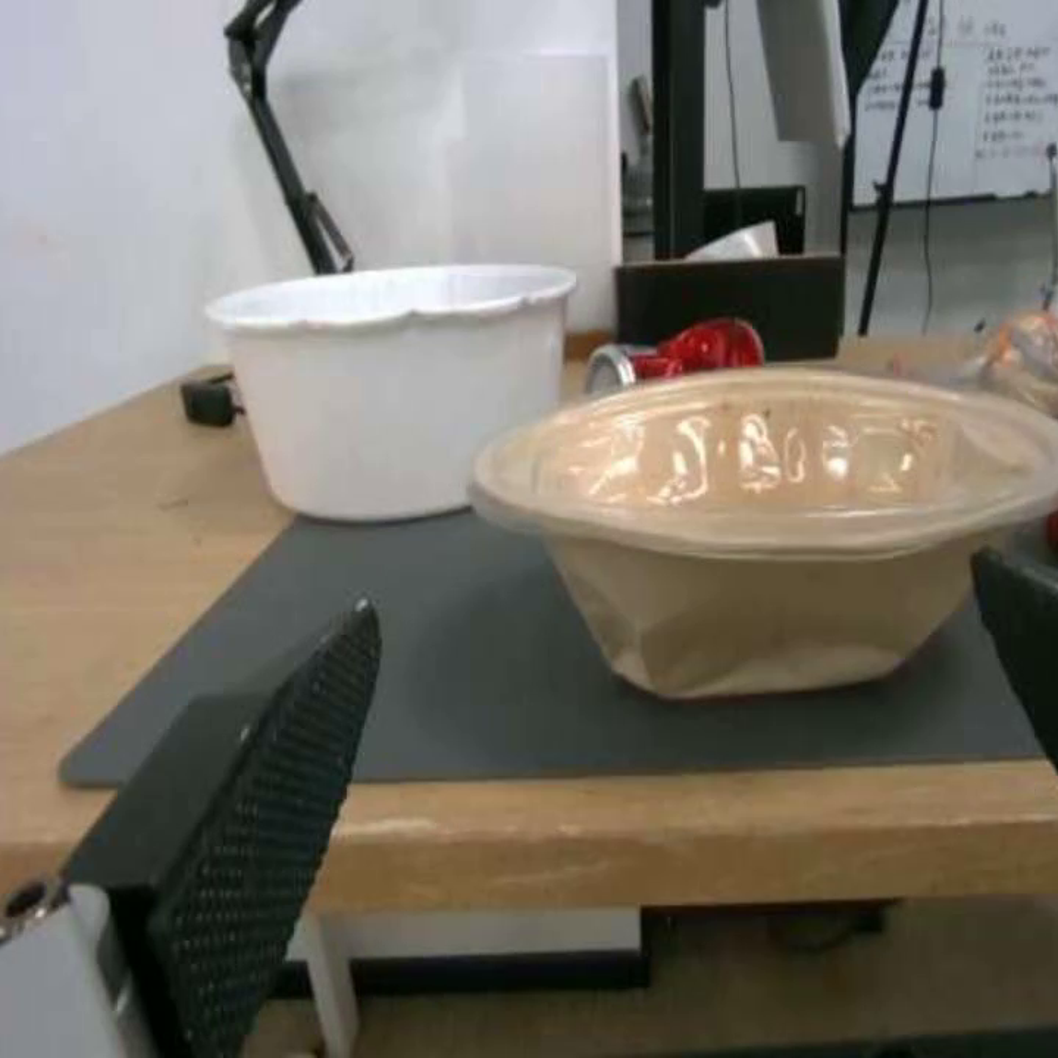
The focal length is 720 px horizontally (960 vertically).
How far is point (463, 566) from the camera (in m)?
0.363
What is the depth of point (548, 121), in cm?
72.6
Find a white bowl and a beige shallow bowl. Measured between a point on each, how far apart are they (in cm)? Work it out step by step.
White bowl: at (378, 376), depth ≈ 37.4 cm
Beige shallow bowl: at (766, 526), depth ≈ 19.5 cm
Gap in the image plane ≈ 17.4 cm
Depth gap = 37.4 - 19.5 = 17.9 cm
Total distance = √(gap in the image plane² + depth gap²) = √(17.4² + 17.9²) = 25.0 cm
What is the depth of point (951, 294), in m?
2.773
